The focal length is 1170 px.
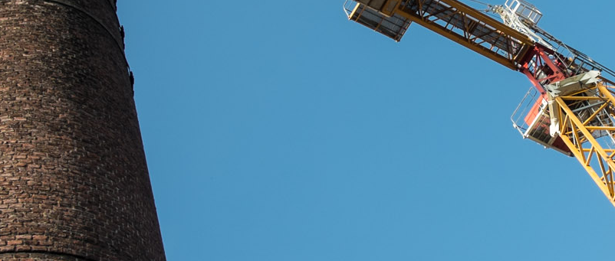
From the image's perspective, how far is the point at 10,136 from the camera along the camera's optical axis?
40.7 ft

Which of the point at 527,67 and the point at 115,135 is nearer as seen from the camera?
the point at 115,135

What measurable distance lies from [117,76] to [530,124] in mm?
19420

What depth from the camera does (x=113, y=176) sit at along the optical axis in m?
12.7

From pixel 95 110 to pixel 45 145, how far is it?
1.10 meters

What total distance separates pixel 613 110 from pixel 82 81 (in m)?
19.9

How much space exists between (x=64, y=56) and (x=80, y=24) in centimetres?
88

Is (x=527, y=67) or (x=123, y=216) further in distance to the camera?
(x=527, y=67)

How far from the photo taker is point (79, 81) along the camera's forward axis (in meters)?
13.7

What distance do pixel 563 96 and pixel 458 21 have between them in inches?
138

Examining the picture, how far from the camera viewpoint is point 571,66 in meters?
31.8

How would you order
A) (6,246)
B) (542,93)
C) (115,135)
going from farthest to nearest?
(542,93), (115,135), (6,246)

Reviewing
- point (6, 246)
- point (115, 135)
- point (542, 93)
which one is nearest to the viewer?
point (6, 246)

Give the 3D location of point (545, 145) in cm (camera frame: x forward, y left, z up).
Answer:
(3197, -659, -44)

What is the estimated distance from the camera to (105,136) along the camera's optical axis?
43.1 ft

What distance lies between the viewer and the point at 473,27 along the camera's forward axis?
3133cm

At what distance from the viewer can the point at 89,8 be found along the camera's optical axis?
15183 millimetres

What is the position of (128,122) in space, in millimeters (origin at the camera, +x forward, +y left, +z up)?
(14069, 2079, 97)

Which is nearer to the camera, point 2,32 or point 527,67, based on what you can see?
point 2,32

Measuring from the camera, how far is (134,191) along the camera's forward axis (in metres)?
12.9

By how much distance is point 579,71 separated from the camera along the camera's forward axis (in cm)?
3195

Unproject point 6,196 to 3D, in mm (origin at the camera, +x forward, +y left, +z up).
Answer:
(11683, 2859, -624)

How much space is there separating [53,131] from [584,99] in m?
21.1
